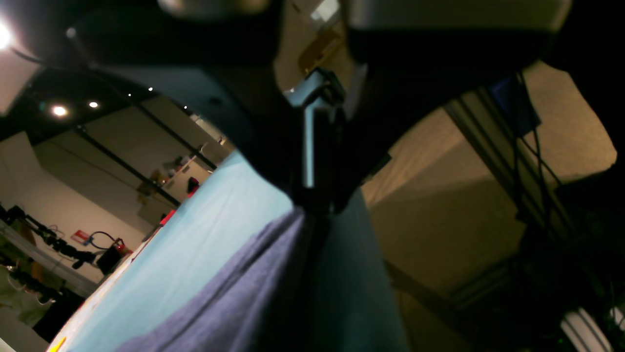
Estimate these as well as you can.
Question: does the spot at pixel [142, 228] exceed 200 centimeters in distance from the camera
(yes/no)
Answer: Yes

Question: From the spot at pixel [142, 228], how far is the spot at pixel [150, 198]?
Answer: Approximately 42 centimeters

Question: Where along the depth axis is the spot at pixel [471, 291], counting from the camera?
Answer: Approximately 75 centimeters

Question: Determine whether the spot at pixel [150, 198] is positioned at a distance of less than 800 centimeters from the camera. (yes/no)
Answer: Yes

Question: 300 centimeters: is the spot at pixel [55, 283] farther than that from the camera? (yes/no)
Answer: No

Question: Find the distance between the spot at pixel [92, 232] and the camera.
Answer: Approximately 303 centimeters

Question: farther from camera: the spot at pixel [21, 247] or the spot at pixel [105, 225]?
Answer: The spot at pixel [105, 225]

